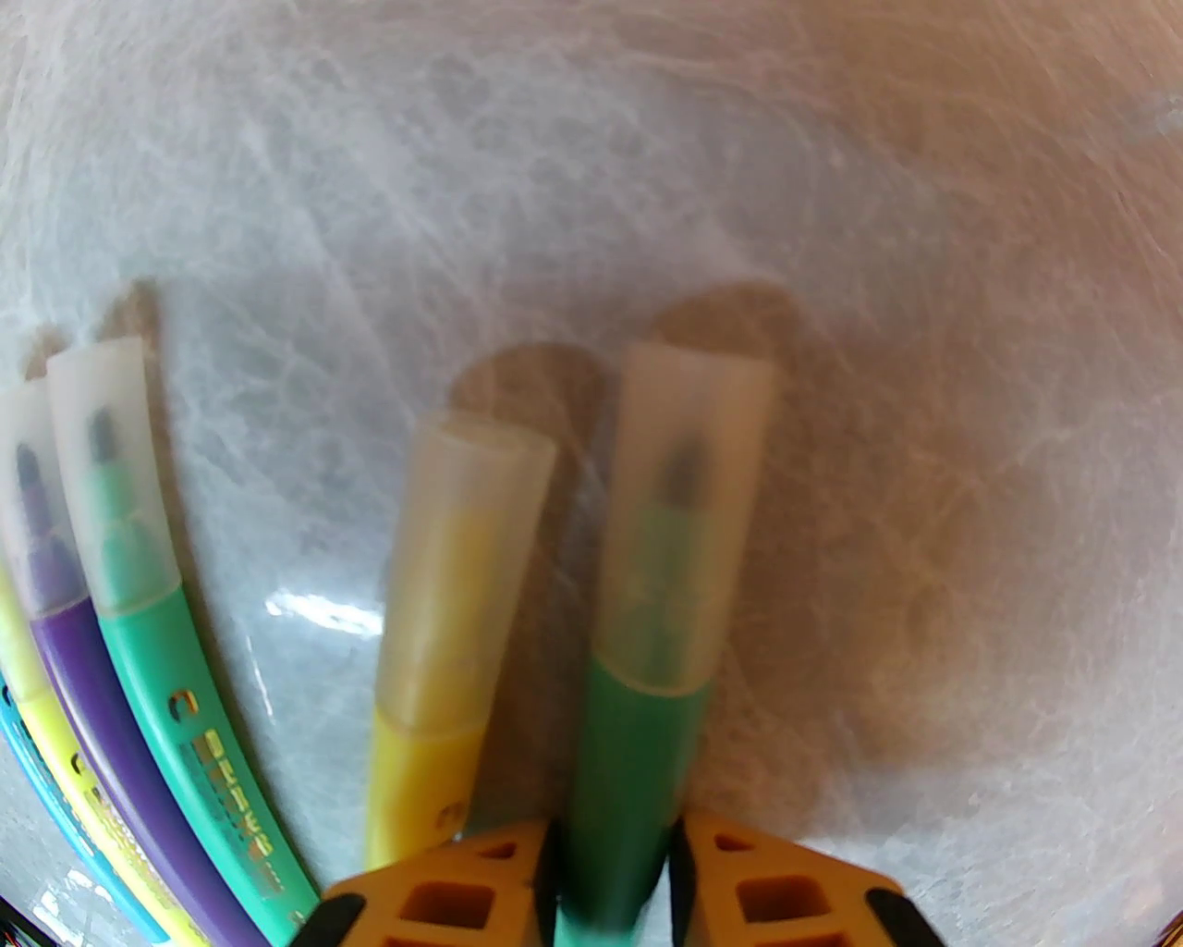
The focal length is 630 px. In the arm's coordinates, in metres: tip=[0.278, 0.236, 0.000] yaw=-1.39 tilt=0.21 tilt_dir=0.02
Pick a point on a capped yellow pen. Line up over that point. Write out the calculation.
Capped yellow pen: at (436, 740)
Where the gripper would land: (612, 817)
Error right in the image ≈ -0.022 m
Error up in the image ≈ 0.023 m
Image right, in the arm's axes = (cos(yaw), sin(yaw)) = (cos(-1.39), sin(-1.39)) = (0.180, -0.984)
Image up, in the arm's axes = (-sin(yaw), cos(yaw)) = (0.984, 0.180)
Move = error right × image right + error up × image up = -0.022 × (0.180, -0.984) + 0.023 × (0.984, 0.180) = (0.019, 0.026) m
New position = tip + move = (0.278, 0.236) + (0.019, 0.026) = (0.297, 0.262) m
Length of the move = √(0.019² + 0.026²) = 0.032 m
Lined up before moving (within 0.02 m)? 0.032 ≥ 0.02, so no
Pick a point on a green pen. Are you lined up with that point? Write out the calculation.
Green pen: at (638, 740)
Where the gripper would land: (612, 817)
Error right in the image ≈ 0.003 m
Error up in the image ≈ 0.023 m
Image right, in the arm's axes = (cos(yaw), sin(yaw)) = (cos(-1.39), sin(-1.39)) = (0.180, -0.984)
Image up, in the arm's axes = (-sin(yaw), cos(yaw)) = (0.984, 0.180)
Move = error right × image right + error up × image up = 0.003 × (0.180, -0.984) + 0.023 × (0.984, 0.180) = (0.023, 0.001) m
New position = tip + move = (0.278, 0.236) + (0.023, 0.001) = (0.301, 0.237) m
Length of the move = √(0.023² + 0.001²) = 0.023 m
Lined up (within 0.02 m)? 0.023 ≥ 0.02, so no
